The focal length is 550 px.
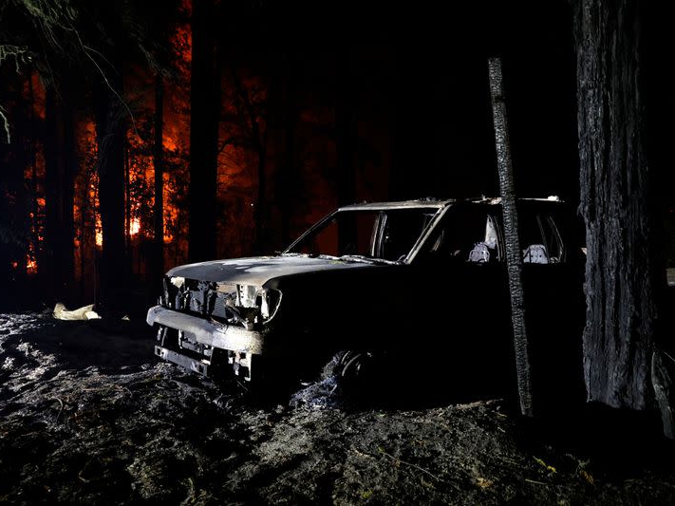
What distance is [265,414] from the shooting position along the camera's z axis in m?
4.27

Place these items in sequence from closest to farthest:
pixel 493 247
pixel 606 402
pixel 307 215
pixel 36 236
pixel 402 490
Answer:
pixel 402 490 < pixel 606 402 < pixel 493 247 < pixel 36 236 < pixel 307 215

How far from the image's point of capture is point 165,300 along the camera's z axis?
205 inches

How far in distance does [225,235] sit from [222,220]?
7.58 m

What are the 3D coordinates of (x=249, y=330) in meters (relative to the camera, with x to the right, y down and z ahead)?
(-0.64, 0.56, 3.97)

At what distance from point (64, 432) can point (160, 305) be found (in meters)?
1.58

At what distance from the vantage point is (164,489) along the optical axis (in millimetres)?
3025

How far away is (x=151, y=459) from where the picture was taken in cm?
343

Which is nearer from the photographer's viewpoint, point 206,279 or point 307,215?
point 206,279

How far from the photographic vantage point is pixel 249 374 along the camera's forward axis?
4006 millimetres

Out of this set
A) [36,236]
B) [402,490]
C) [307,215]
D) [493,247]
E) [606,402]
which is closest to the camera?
[402,490]

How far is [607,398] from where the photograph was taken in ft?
11.9

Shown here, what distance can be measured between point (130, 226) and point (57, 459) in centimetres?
2496

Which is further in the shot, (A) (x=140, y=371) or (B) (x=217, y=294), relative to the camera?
(A) (x=140, y=371)

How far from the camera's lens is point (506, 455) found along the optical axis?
328 centimetres

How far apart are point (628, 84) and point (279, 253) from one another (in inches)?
145

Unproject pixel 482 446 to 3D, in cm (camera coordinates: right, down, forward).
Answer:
(91, 121, 341)

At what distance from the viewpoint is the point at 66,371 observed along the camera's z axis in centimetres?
632

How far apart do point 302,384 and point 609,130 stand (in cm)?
280

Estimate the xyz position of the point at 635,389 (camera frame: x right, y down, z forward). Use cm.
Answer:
(192, 88, 352)

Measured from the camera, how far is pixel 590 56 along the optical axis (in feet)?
11.4

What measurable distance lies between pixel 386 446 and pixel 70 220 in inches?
743

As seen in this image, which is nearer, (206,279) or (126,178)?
(206,279)
